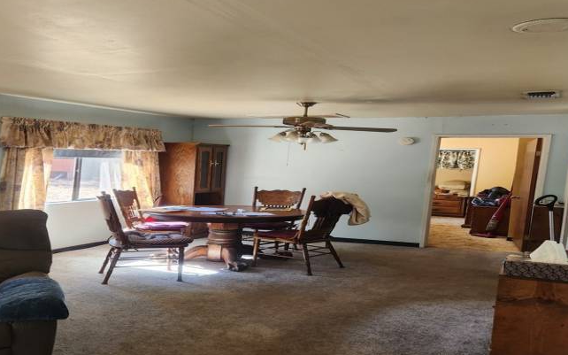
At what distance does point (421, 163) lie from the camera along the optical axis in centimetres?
628

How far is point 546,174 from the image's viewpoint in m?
5.56

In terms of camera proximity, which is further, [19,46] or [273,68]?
[273,68]

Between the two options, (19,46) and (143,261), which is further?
(143,261)

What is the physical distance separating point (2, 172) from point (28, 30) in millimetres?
3147

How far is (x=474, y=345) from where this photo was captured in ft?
9.65

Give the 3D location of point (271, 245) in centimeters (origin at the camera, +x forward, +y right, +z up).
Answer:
(617, -19, -96)

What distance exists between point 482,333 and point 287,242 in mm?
2070

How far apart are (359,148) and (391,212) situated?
1046 mm

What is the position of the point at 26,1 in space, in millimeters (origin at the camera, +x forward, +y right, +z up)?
(1717, -1055, 720)

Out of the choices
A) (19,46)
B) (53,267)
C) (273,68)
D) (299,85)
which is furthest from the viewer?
(53,267)

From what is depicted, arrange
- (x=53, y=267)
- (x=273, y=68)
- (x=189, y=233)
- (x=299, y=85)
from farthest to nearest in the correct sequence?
(x=189, y=233), (x=53, y=267), (x=299, y=85), (x=273, y=68)

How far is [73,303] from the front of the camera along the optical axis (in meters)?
3.40

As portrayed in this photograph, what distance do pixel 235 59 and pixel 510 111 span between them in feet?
12.7

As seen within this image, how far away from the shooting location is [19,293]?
2262 millimetres

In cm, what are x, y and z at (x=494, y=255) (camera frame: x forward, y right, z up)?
(605, 285, -105)

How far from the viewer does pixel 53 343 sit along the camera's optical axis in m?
2.30

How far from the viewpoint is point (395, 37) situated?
216cm

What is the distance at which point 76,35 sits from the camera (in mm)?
2215

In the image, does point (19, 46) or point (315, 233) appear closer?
point (19, 46)

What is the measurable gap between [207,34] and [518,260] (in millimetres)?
1863

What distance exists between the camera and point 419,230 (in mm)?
6331

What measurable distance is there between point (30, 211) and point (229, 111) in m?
3.50
